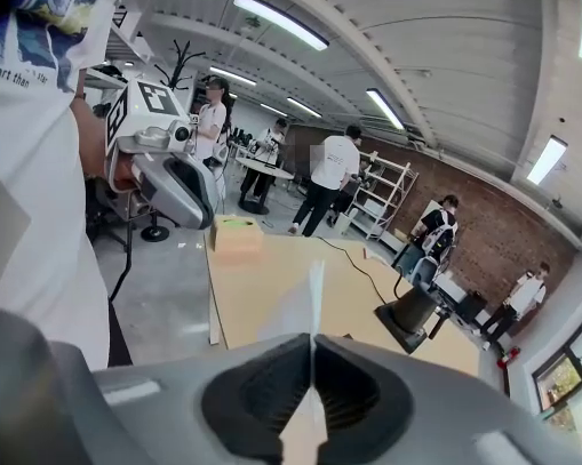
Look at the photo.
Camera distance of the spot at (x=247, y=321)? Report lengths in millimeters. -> 375mm
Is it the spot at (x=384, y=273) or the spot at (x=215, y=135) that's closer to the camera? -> the spot at (x=384, y=273)
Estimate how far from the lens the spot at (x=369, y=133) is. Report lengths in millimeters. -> 4321mm
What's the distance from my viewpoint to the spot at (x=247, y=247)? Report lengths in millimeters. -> 609mm
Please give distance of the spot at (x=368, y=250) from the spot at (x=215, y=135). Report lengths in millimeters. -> 1638mm
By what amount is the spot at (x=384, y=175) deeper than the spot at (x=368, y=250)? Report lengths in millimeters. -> 2930mm
